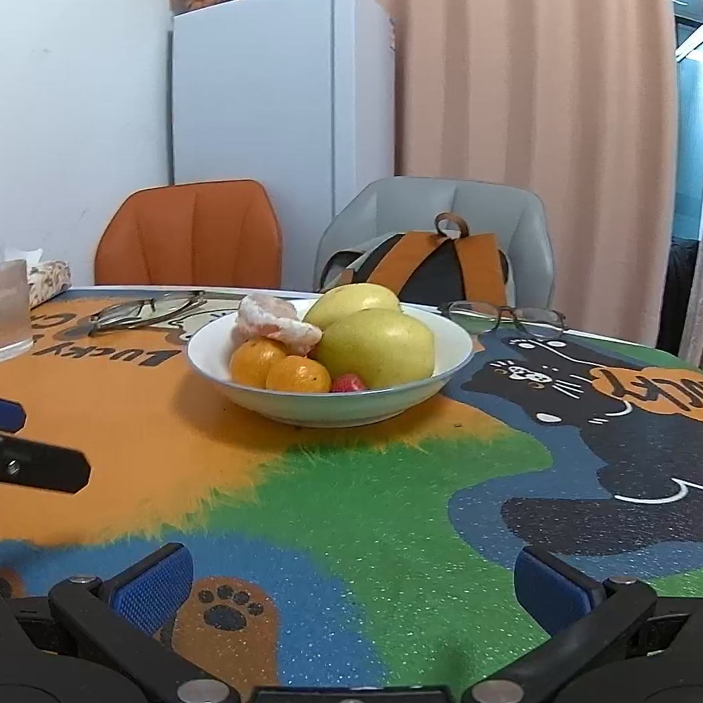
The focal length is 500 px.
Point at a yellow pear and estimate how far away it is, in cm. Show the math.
Pixel: (384, 346)
Edge pixels: (315, 348), (433, 348)
Span in pixels = 433 − 315 = 118 px
Real span ≈ 7.8 cm
Depth = focal length × real span ÷ span in pixels = 500 × 7.8 ÷ 118 = 33.1 cm
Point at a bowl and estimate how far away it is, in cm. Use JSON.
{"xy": [212, 346], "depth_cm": 36.7}
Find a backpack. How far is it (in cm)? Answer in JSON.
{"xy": [436, 267], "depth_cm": 82.0}
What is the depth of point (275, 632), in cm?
17.9
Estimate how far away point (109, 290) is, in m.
0.709
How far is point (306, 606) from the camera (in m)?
0.191
